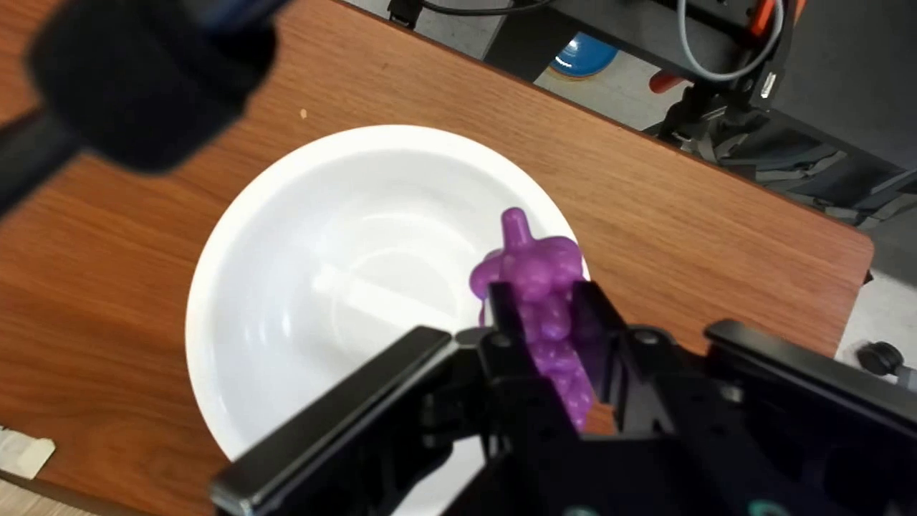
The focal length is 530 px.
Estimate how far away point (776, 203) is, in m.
0.368
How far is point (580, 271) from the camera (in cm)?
17.5
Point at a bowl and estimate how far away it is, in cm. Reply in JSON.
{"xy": [286, 236], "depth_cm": 29.3}
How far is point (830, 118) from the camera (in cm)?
42.1
